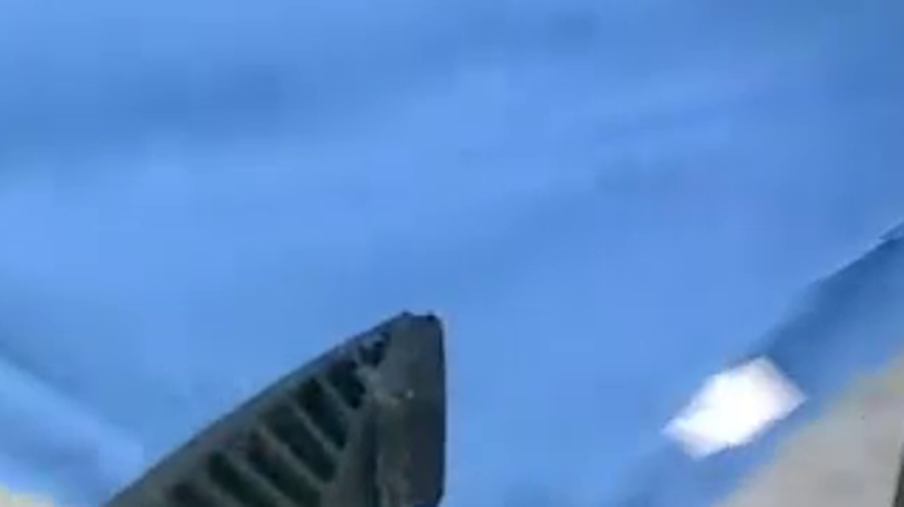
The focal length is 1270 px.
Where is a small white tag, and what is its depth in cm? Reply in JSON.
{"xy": [736, 407], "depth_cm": 22.0}
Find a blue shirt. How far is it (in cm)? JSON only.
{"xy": [418, 38], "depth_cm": 20.9}
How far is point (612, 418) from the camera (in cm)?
22.1
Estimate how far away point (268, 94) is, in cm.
21.1
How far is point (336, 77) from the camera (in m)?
0.21
